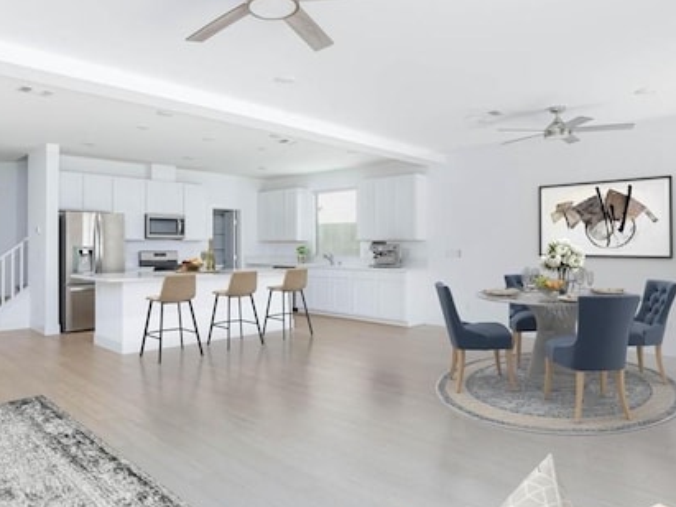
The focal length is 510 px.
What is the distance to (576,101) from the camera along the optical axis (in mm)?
5335

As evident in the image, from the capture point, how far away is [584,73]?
4.50m

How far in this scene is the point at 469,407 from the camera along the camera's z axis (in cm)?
407

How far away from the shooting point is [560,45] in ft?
12.6

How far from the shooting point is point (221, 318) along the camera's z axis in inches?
264

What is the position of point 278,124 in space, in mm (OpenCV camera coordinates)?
(-656, -1404, 5461)

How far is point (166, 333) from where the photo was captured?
6074 mm

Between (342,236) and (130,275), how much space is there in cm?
437

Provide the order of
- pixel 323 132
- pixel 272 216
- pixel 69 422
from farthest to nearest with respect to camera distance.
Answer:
pixel 272 216 → pixel 323 132 → pixel 69 422

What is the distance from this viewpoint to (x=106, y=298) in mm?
6066

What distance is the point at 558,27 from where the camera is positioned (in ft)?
11.6

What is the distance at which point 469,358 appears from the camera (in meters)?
5.89

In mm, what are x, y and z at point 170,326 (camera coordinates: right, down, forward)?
(-2106, 911, 6187)

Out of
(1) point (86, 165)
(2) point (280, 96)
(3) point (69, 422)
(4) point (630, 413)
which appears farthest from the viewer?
(1) point (86, 165)

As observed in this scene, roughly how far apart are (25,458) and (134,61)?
2.90 metres

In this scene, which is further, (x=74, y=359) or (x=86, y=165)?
(x=86, y=165)

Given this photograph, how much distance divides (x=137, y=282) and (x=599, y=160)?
581 cm

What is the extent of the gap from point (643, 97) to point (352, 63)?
3102mm

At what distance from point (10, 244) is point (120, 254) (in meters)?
2.40

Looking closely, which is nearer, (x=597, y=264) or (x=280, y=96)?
(x=280, y=96)

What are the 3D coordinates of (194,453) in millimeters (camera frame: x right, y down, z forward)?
(-880, 1217, 3054)

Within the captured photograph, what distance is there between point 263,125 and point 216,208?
4736 millimetres

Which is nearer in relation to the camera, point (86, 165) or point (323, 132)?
point (323, 132)
